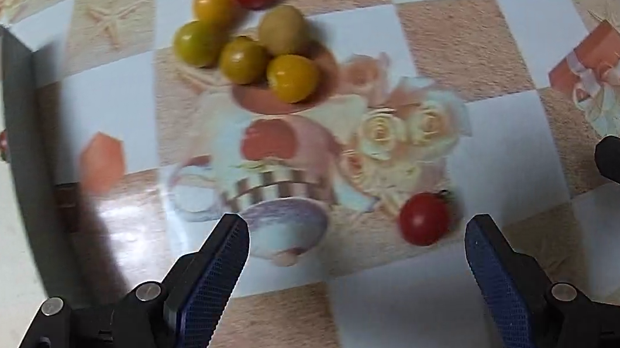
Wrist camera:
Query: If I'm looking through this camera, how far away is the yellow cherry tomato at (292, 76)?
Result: 15.2 cm
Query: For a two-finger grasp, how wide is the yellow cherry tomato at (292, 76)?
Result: 2.3 cm
